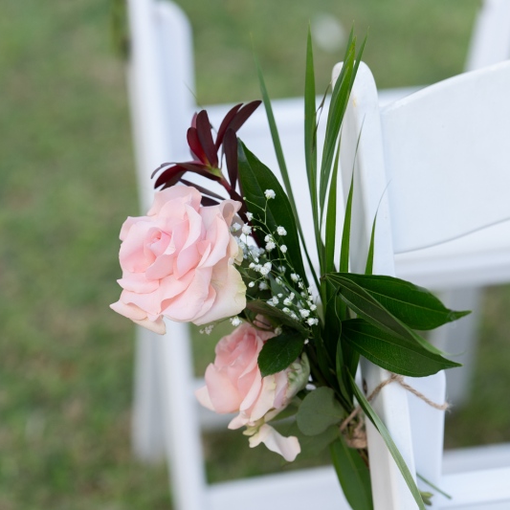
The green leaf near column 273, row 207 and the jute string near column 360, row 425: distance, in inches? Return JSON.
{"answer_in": 5.6}
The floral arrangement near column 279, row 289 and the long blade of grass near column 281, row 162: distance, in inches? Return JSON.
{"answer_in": 3.1}
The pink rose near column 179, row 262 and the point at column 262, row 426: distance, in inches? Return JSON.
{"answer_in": 5.2}
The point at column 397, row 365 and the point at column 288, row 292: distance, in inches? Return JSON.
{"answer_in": 3.0}
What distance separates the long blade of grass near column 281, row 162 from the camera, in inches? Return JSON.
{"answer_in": 28.8}
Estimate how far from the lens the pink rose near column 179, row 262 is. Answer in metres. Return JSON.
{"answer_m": 0.651}
